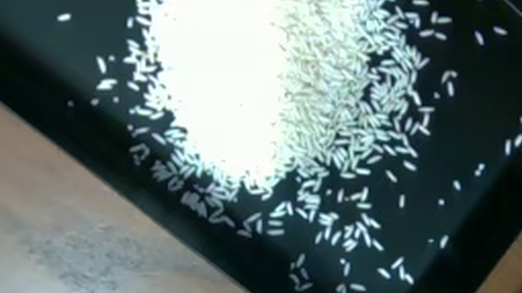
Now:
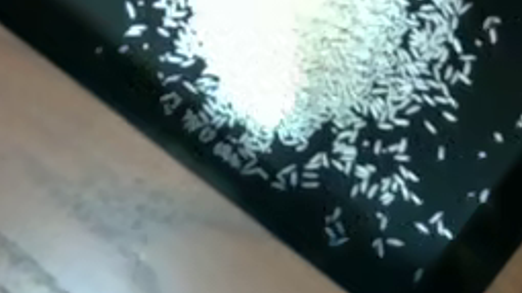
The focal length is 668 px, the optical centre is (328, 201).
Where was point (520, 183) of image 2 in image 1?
[478, 229]
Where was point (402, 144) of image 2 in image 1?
[364, 192]
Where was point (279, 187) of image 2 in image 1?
[245, 234]
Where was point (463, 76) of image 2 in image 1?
[422, 127]
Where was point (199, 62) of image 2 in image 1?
[168, 115]
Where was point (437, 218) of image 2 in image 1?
[398, 263]
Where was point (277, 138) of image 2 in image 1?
[243, 187]
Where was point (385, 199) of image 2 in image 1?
[348, 246]
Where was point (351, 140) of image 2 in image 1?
[314, 189]
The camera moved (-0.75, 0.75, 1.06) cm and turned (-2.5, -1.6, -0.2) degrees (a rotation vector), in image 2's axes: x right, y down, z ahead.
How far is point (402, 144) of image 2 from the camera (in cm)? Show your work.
Match in image 1: (364, 192)
Lens distortion: small
Corrected for the turn = (364, 192) rotated by (2.5, 1.6, 0.2) degrees = (383, 163)
Shift in x = 383 − 402 = -19 px
Pixels from centre = 383 − 328 = 55 px
Depth = (focal length × move right − pixels from centre × move ahead) / shift = (668 × (-0.75) − 55 × 1.06) / (-19) = (-501 − 58.3) / (-19) = -559.3 / (-19) = 29.4 cm
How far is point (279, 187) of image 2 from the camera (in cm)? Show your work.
Match in image 1: (245, 234)
Lens distortion: small
Corrected for the turn = (245, 234) rotated by (2.5, 1.6, 0.2) degrees = (264, 205)
Shift in y = 205 − 187 = 18 px
Pixels from centre = 205 − 201 = 4 px
Depth = (focal length × move down − pixels from centre × move ahead) / shift = (668 × 0.75 − 4 × 1.06) / 18 = (501 − 4.24) / 18 = 496.76 / 18 = 27.6 cm
